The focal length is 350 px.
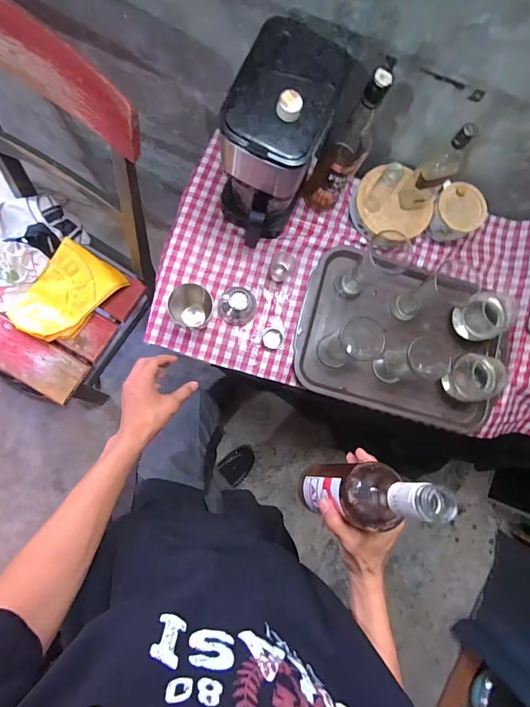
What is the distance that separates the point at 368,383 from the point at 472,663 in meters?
1.27

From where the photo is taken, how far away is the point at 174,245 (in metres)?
0.68

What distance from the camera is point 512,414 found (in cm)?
73.2

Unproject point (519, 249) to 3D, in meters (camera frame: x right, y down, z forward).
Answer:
(0.538, -0.220, 0.745)

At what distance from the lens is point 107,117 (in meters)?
0.53

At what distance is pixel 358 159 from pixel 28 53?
0.53 m

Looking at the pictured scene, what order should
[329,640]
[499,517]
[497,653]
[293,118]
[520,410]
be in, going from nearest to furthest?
[329,640]
[293,118]
[520,410]
[497,653]
[499,517]

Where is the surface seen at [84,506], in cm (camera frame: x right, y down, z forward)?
(-19.3, 16.3, 37.4)

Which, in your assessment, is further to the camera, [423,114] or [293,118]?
[423,114]

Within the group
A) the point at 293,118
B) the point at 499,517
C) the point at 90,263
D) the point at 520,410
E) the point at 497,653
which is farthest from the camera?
the point at 499,517

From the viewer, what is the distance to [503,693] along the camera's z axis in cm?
115.3

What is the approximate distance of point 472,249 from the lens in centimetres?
75.0

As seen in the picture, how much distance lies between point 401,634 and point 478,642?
0.26 meters

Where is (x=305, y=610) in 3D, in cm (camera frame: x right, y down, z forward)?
(4.3, 27.2, 37.3)

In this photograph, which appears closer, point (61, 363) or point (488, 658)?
point (61, 363)

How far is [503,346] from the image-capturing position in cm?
72.1

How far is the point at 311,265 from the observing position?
0.71 metres

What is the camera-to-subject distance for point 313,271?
69.0 centimetres

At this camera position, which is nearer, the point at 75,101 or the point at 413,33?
the point at 413,33

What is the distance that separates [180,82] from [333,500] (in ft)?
2.50

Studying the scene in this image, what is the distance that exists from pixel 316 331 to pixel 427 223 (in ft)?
1.01

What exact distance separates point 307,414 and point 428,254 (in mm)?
803

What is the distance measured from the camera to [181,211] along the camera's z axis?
69.0 cm
